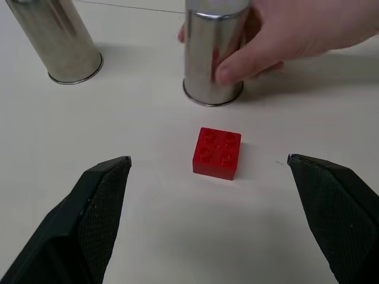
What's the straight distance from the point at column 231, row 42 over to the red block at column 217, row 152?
8.5cm.

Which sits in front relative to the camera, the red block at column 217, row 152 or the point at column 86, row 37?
The red block at column 217, row 152.

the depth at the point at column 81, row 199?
6.4cm.

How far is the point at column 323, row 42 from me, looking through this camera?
15.7cm.

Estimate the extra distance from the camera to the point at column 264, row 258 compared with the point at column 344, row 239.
6.1cm.

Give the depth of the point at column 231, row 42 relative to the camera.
17.8cm.

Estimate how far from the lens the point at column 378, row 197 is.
6.4cm.

